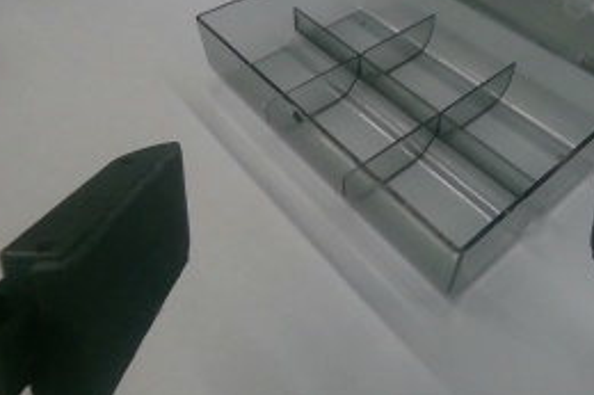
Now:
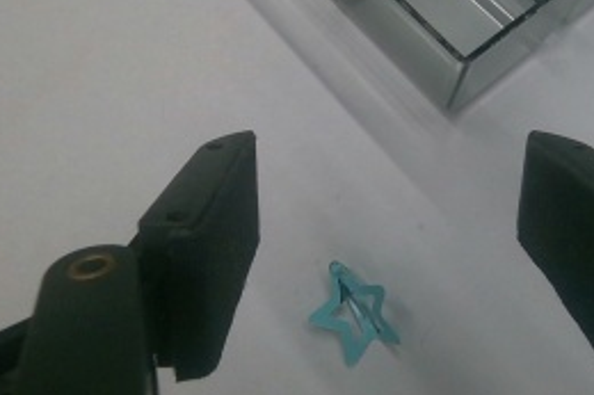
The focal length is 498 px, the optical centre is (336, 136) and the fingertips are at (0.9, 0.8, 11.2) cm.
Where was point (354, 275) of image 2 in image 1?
out of view
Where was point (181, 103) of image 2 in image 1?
[207, 291]
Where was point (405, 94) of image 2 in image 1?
[409, 279]
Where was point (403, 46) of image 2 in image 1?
[406, 238]
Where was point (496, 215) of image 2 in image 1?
[503, 393]
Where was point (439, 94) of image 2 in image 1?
[440, 278]
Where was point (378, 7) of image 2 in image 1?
[381, 204]
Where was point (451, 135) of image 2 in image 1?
[453, 316]
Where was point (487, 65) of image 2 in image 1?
[480, 252]
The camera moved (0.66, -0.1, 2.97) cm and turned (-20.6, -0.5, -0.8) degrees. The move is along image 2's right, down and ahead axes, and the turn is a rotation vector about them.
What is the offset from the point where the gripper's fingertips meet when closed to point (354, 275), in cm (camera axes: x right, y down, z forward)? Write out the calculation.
Match in image 1: out of view, so can't triangulate
Estimated depth ≈ 15.6 cm
Right of the camera = (x - centre x) * depth / focal length = (354 - 336) * 15.6 / 498 = 0.6 cm
Down from the camera = (y - centre y) * depth / focal length = (275 - 136) * 15.6 / 498 = 4.4 cm
Offset = (right, down, depth) - fingertips = (0.6, 4.4, 15.6) - (0.9, 0.8, 11.2) = (-0.3, 3.6, 4.4) cm
Would the fingertips close on that exact spot? no
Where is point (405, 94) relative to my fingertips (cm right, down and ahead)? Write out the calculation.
Match in image 1: (409, 279)
Lens distortion: small
Without the rotation = (409, 279) rotated by (20.6, 0.5, 0.8) degrees = (410, 97)
Disparity in x = 410 - 405 = 5 px, too small to triangulate
Estimated depth ≈ 18.2 cm
Right of the camera = (x - centre x) * depth / focal length = (405 - 336) * 18.2 / 498 = 2.5 cm
Down from the camera = (y - centre y) * depth / focal length = (94 - 136) * 18.2 / 498 = -1.5 cm
Offset = (right, down, depth) - fingertips = (2.5, -1.5, 18.2) - (0.9, 0.8, 11.2) = (1.6, -2.3, 7.0) cm
Would the fingertips close on that exact spot? no
